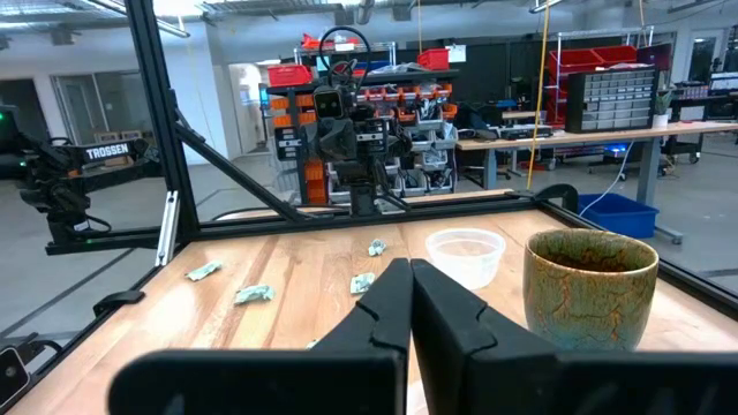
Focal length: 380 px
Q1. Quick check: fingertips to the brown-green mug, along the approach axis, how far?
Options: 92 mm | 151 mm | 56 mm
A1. 151 mm

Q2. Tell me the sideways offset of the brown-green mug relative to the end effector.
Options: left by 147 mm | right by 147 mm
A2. right by 147 mm

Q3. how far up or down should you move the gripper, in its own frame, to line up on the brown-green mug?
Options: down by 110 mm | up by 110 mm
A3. down by 110 mm

